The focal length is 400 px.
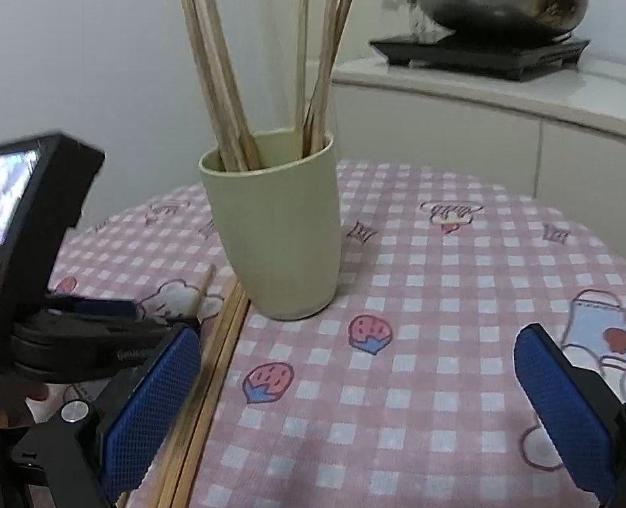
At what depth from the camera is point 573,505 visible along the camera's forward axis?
0.122 metres

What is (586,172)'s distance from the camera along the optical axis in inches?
14.43

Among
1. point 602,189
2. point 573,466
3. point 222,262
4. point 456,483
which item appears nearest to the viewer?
point 573,466

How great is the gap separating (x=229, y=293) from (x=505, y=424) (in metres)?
0.195

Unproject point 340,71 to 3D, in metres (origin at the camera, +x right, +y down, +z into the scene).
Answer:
(0.042, -0.301, 0.624)

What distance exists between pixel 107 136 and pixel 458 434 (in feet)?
5.191

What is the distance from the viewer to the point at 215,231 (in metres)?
0.368

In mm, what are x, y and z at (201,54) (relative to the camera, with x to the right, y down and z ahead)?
(-75, -125, 232)

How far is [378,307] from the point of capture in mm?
254

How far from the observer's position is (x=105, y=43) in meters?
1.223

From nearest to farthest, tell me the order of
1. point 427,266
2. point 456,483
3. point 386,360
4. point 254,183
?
point 456,483 → point 254,183 → point 386,360 → point 427,266

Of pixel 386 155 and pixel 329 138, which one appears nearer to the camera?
pixel 329 138

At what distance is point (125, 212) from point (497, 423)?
1.389 ft

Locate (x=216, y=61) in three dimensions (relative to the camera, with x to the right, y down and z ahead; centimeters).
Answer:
(-6.5, -12.2, 23.7)

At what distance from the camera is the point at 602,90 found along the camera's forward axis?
1.336 ft

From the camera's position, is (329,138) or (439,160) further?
(439,160)

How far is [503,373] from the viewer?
0.192 m

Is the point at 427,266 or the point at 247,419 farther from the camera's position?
the point at 427,266

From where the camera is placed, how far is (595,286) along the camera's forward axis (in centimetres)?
22.4

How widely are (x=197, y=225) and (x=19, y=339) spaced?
0.268m

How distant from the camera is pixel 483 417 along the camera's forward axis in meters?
0.174

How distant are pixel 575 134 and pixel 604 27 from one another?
0.515 m

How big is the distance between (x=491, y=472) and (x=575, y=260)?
17.7 cm
